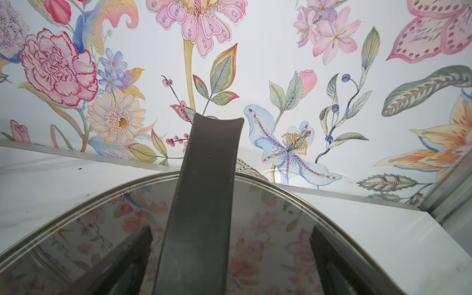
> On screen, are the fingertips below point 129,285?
no
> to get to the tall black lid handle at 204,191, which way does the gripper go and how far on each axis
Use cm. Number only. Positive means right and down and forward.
[-1.4, -2.8, 0.3]
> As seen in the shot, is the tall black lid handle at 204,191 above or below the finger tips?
above
